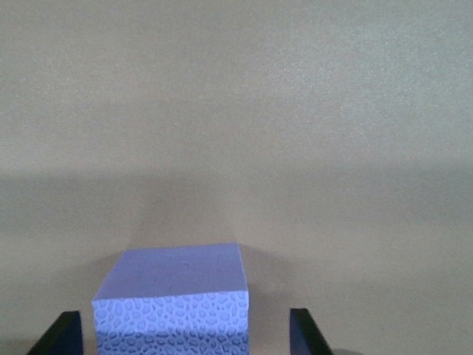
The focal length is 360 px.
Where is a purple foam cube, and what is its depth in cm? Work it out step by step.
Pixel: (172, 305)
Edges: (96, 333), (246, 324)
Size in the image = √((246 − 96)² + (333 − 324)²) = 150 px
Real size ≈ 5.5 cm
Distance = focal length × real size / size in the image = 360 × 5.5 / 150 = 13.2 cm
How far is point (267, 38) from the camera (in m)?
0.175
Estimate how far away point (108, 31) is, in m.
0.175
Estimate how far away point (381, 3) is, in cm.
17.2
